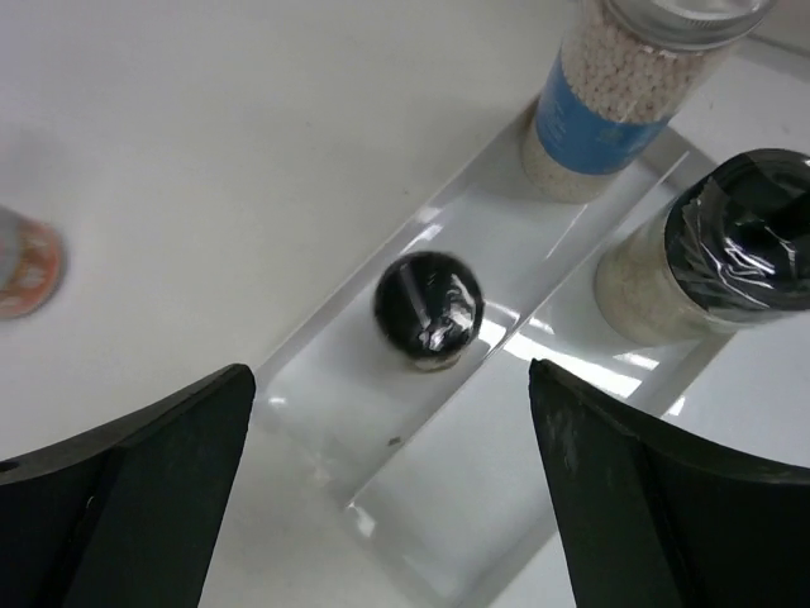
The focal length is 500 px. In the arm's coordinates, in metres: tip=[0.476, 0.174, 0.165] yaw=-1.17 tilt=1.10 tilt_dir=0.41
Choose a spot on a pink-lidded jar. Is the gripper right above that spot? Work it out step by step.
Pink-lidded jar: at (32, 260)
Spot straight below the gripper: (405, 395)
Gap right in the picture ≈ -0.203 m
Gap up in the picture ≈ 0.073 m
Picture right, in the arm's axes = (cos(yaw), sin(yaw)) = (cos(-1.17), sin(-1.17)) = (0.390, -0.921)
Picture up, in the arm's axes = (-sin(yaw), cos(yaw)) = (0.921, 0.390)
Move = gap right * picture right + gap up * picture up = -0.203 * (0.390, -0.921) + 0.073 * (0.921, 0.390) = (-0.012, 0.215) m
Target = tip + move = (0.476, 0.174) + (-0.012, 0.215) = (0.464, 0.389) m
Distance to move = sqrt((-0.012)^2 + 0.215^2) = 0.215 m
Lined up (within 0.02 m)? 0.215 >= 0.02, so no
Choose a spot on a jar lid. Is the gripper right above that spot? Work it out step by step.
Jar lid: at (676, 24)
Spot straight below the gripper: (405, 395)
Gap right in the picture ≈ 0.090 m
Gap up in the picture ≈ 0.105 m
Picture right, in the arm's axes = (cos(yaw), sin(yaw)) = (cos(-1.17), sin(-1.17)) = (0.390, -0.921)
Picture up, in the arm's axes = (-sin(yaw), cos(yaw)) = (0.921, 0.390)
Move = gap right * picture right + gap up * picture up = 0.090 * (0.390, -0.921) + 0.105 * (0.921, 0.390) = (0.132, -0.042) m
Target = tip + move = (0.476, 0.174) + (0.132, -0.042) = (0.608, 0.132) m
Distance to move = sqrt(0.132^2 + (-0.042)^2) = 0.139 m
Lined up (within 0.02 m)? 0.139 >= 0.02, so no
